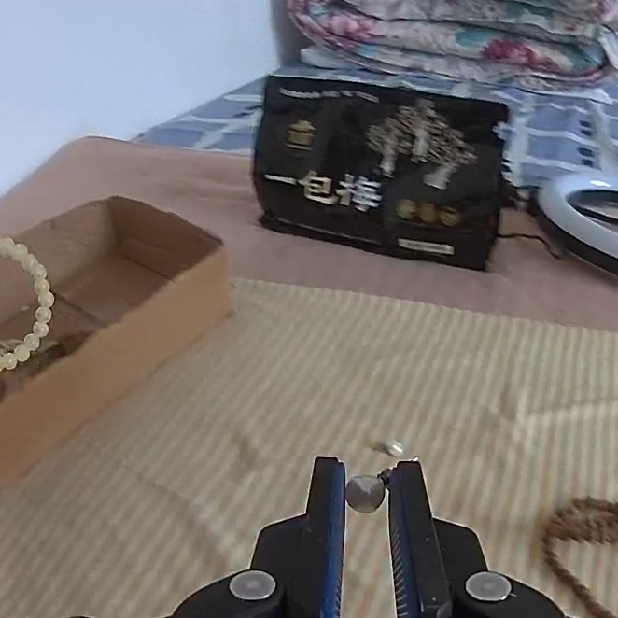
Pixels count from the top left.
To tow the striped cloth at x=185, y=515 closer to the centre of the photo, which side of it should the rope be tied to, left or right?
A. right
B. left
A. right
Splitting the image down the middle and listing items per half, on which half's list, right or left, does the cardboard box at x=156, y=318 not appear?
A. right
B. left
A. right
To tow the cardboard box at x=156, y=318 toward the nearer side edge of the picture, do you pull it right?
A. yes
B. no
B. no
